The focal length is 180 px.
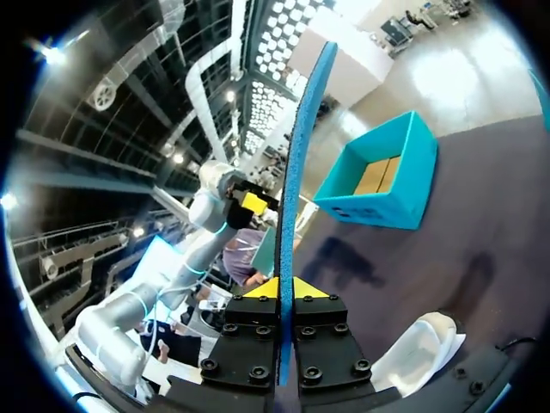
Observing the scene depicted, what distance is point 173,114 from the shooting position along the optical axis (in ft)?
15.636

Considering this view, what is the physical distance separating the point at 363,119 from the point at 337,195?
3959 mm

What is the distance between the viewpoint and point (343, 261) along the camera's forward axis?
52.3 centimetres

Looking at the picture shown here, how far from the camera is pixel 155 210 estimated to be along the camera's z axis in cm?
608.3

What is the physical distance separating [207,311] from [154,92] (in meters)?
5.916

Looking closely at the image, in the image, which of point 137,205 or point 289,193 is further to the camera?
point 137,205

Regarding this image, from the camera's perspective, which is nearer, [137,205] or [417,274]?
[417,274]

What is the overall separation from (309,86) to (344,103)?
6.810 metres

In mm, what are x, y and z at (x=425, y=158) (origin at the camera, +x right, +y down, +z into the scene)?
(358, -136, 352)

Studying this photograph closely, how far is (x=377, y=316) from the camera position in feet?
0.998

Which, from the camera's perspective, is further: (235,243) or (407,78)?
(407,78)

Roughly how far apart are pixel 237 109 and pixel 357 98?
552.4cm

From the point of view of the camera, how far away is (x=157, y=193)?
19.020 feet

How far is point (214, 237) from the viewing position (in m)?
0.541

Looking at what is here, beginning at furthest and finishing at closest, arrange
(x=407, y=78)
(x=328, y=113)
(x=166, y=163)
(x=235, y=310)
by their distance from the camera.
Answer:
(x=328, y=113)
(x=166, y=163)
(x=407, y=78)
(x=235, y=310)

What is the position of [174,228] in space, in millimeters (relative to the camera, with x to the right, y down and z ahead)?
(-4987, 746, 6927)

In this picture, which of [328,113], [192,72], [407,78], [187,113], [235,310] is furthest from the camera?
[328,113]

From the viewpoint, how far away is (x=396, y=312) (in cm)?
27.1

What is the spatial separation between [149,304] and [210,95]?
7866 millimetres

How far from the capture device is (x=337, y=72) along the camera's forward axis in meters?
4.373

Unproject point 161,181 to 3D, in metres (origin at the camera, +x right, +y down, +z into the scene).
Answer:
(-5.154, -1.220, 6.106)

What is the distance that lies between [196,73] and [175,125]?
2079 millimetres

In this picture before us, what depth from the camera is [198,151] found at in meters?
7.355
